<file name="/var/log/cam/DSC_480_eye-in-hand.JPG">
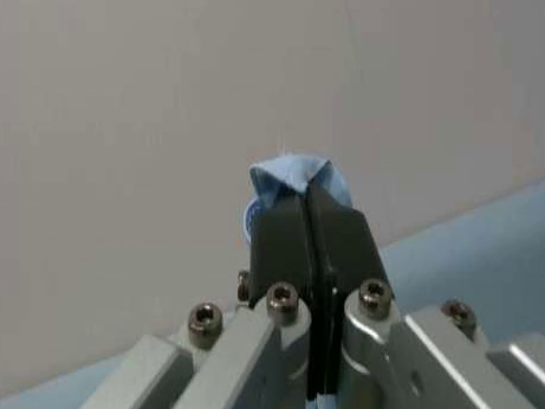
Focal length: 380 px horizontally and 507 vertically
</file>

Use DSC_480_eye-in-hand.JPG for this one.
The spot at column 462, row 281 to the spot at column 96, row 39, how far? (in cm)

62.2 cm

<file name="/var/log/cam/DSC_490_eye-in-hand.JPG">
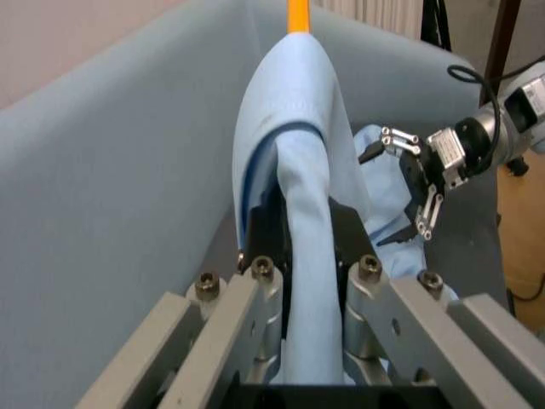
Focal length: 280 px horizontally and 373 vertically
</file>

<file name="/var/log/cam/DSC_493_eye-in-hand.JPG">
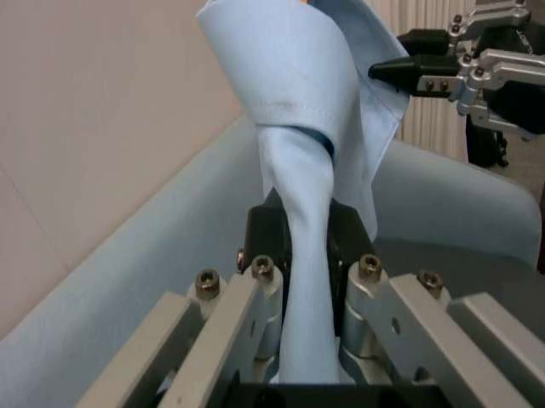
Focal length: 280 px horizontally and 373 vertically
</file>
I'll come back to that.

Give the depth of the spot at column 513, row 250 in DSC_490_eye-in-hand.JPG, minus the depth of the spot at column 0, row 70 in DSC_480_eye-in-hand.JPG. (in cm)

34.4 cm

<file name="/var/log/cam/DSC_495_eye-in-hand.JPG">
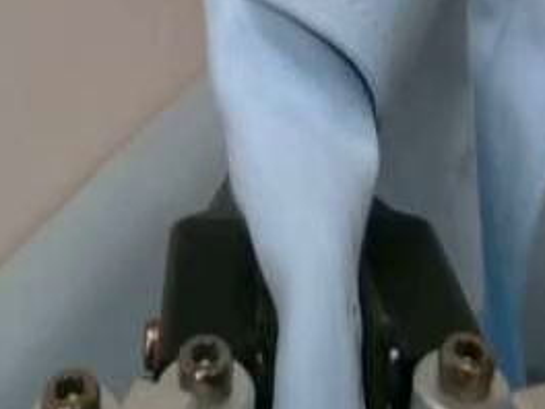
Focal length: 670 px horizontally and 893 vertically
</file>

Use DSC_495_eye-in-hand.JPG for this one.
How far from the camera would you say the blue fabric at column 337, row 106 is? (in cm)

12.4 cm

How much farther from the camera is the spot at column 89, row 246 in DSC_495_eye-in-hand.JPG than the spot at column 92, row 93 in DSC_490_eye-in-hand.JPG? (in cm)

16.9 cm

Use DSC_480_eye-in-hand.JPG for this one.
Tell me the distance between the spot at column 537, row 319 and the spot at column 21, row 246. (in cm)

79.7 cm

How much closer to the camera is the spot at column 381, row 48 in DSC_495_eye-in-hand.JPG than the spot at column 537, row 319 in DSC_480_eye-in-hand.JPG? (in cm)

45.1 cm

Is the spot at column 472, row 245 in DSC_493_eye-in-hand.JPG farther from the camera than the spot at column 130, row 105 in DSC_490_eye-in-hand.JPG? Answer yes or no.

yes

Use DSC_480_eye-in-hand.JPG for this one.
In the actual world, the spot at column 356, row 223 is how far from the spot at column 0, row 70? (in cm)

65.1 cm

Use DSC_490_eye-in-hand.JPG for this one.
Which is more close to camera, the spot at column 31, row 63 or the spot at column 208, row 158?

the spot at column 31, row 63

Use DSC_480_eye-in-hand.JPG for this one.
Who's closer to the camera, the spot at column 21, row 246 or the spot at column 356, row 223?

the spot at column 356, row 223

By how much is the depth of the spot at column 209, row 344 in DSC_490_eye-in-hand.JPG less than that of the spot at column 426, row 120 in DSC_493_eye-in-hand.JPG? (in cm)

106.9 cm

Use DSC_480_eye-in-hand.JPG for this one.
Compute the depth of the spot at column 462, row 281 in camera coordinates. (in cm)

57.5 cm

